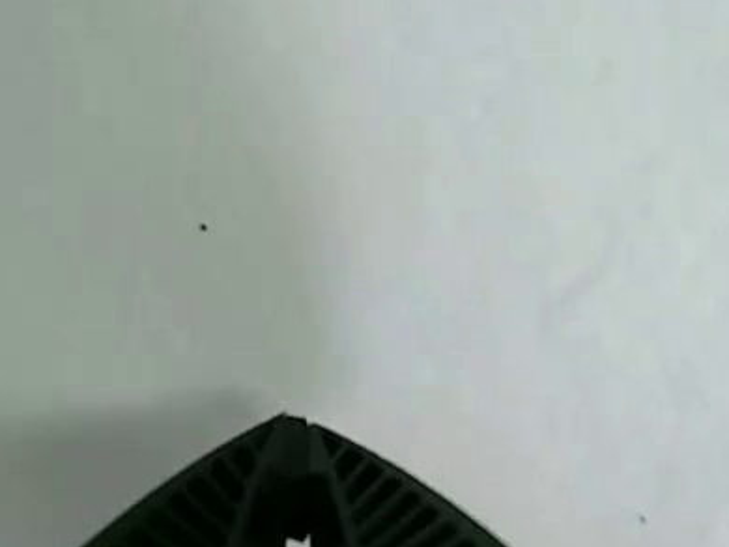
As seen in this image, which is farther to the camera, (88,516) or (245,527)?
(88,516)

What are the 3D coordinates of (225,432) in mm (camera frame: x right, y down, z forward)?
(-22, 25, 133)

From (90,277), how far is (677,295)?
87mm

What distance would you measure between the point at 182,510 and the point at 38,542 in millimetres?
53

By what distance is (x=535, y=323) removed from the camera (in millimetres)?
124

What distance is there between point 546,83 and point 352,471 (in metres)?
0.059

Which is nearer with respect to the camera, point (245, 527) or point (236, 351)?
point (245, 527)

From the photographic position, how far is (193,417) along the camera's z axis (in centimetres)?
13.3

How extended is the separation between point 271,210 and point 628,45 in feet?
0.176

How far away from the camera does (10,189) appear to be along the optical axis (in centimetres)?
12.8

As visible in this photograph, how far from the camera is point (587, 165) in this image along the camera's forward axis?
11.9 cm

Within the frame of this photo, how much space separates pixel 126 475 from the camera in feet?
0.447

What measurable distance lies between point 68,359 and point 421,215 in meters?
0.060

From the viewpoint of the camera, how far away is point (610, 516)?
0.424 ft

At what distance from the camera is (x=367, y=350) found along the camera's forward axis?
5.03 inches

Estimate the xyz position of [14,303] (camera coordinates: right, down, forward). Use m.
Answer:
(-0.055, 0.005, 0.132)

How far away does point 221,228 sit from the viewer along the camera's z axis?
12.6 cm

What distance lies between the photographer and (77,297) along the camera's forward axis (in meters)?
0.130

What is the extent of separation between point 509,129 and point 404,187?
0.054ft

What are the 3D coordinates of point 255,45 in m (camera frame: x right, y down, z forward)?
(-0.015, -0.032, 0.120)
